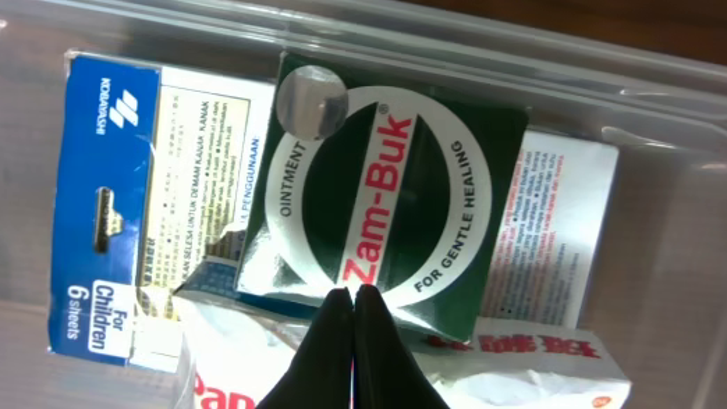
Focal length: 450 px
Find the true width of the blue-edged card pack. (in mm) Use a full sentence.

Side to side, the width of the blue-edged card pack is about 54 mm.

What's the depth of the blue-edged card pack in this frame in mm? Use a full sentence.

The z-distance from the camera to the blue-edged card pack is 136 mm.

